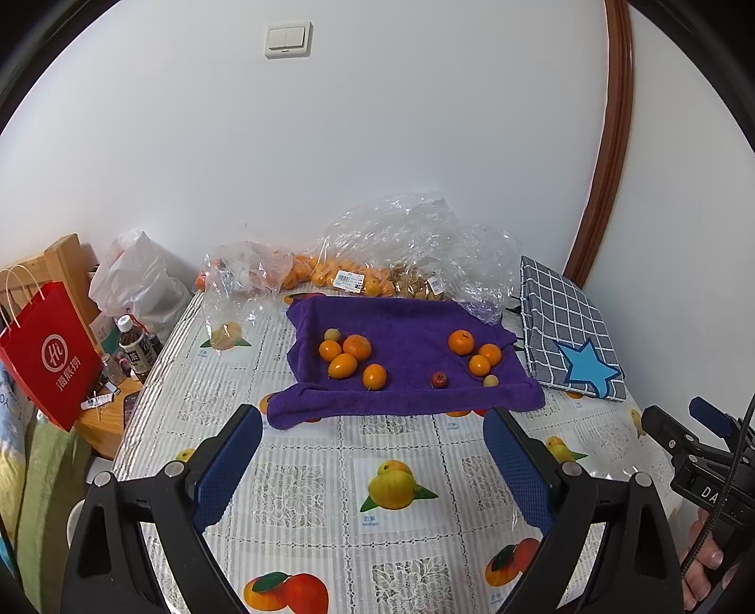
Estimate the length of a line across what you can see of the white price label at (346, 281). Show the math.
Physical size ≈ 5.7 cm
Opposite edges: (335, 278), (362, 285)
Size in pixels = sqrt((362 - 335)^2 + (285 - 278)^2) = 28 px
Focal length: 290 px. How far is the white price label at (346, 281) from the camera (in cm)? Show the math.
Distance = focal length * physical size / size in pixels = 290 * 5.7 / 28 = 59.0 cm
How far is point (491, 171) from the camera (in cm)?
55.4
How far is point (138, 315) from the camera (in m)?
0.479
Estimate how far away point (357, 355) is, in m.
0.415
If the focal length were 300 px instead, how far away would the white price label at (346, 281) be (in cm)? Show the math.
Distance = focal length * physical size / size in pixels = 300 * 5.7 / 28 = 61.1 cm
